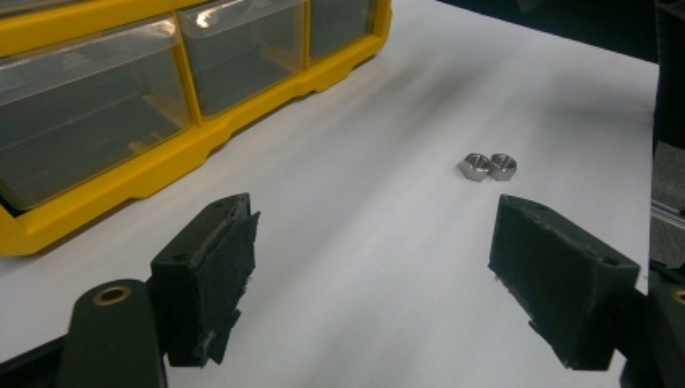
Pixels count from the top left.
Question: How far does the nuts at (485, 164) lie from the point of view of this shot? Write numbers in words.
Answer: Eleven inches

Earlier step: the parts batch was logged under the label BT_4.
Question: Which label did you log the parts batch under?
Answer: I logged the parts batch under the label BT_4.

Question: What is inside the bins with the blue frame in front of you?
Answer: The frame around the bins is yellow, not blue, and I can't clearly make out anything stored inside them.

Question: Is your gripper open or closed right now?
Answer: My gripper is open, with its two fingers spread apart.

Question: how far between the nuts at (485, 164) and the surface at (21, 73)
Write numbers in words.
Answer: Twelve inches

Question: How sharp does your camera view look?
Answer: The view is somewhat soft and grainy, though the main objects are still easy to make out.

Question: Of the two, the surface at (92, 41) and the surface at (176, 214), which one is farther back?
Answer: The surface at (176, 214)

